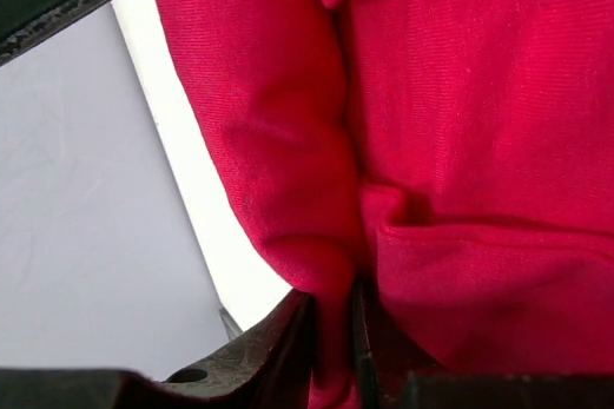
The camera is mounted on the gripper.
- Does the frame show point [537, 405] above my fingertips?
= no
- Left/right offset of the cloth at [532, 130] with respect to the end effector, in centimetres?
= 3 to the right
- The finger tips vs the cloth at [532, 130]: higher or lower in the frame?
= lower
